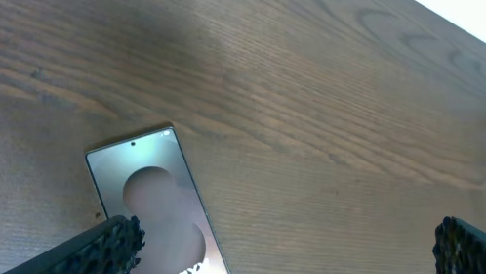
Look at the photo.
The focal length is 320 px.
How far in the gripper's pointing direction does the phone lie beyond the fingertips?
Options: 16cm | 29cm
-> 16cm
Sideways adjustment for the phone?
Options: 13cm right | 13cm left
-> 13cm left
